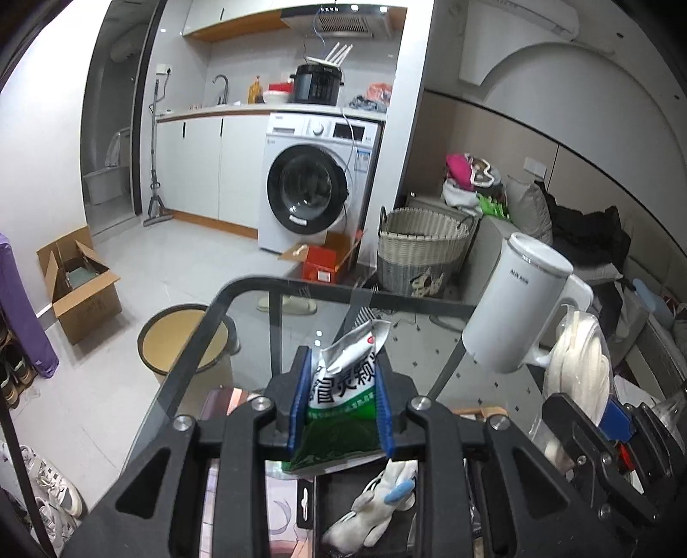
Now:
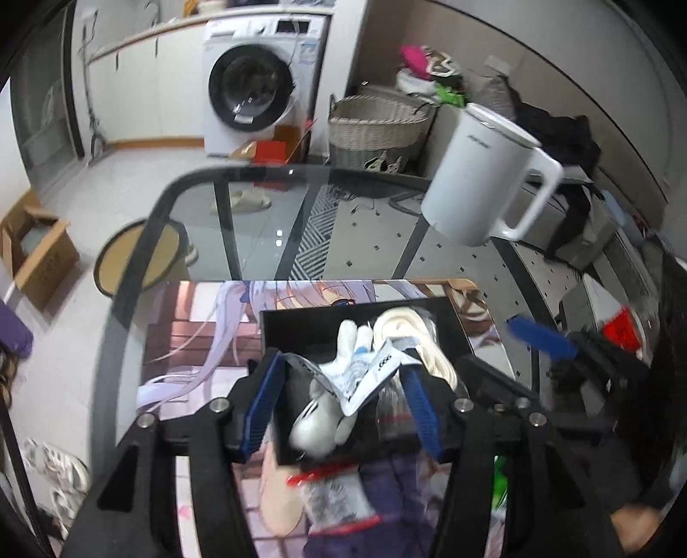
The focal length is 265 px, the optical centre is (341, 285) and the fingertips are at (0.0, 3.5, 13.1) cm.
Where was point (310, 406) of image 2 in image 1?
[347, 516]
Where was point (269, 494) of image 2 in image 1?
out of view
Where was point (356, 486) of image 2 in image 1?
out of view
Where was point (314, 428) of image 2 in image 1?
[348, 532]
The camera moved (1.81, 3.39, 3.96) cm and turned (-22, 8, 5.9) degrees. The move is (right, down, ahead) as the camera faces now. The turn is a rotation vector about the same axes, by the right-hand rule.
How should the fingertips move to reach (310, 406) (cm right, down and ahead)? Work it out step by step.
Match in image 1: (347, 516)
Lens distortion: too large to triangulate
Depth by eye ~ 18.6 cm
Right of the camera ~ -2.4 cm
Down from the camera ~ 9.3 cm
Offset = (right, down, depth) - fingertips = (-2.4, 9.3, 18.6) - (0.0, 3.5, 13.1) = (-2.4, 5.8, 5.5) cm
Would the fingertips close on that exact spot? no
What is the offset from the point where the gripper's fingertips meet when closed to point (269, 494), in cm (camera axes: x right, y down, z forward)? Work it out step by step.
Match in image 1: out of view, so can't triangulate
Depth by eye ~ 16.7 cm
Right of the camera ~ -6.1 cm
Down from the camera ~ 17.9 cm
Offset = (right, down, depth) - fingertips = (-6.1, 17.9, 16.7) - (0.0, 3.5, 13.1) = (-6.1, 14.4, 3.6) cm
Would the fingertips close on that exact spot? no
